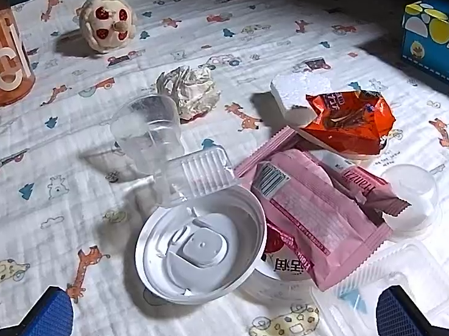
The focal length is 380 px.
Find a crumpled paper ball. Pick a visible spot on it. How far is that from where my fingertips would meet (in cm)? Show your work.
Where the fingertips would meet: pixel (220, 282), depth ≈ 13.1 cm
Crumpled paper ball: pixel (189, 91), depth ≈ 35.4 cm
Forward = object depth − fingertip depth = 35.4 − 13.1 = 22.3 cm
Right of the fingertips ≈ -3.0 cm
Down from the fingertips ≈ -12.5 cm
Total distance = √(forward² + right² + down²) = √(22.3² + (-3.0)² + (-12.5)²) = 25.7 cm
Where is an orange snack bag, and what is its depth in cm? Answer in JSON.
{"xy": [353, 121], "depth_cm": 27.8}
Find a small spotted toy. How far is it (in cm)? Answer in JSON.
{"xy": [106, 21], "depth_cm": 46.1}
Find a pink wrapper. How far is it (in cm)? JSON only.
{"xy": [317, 215], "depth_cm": 23.0}
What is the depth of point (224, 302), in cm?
24.6
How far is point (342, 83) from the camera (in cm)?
42.5
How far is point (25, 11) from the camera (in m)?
0.546
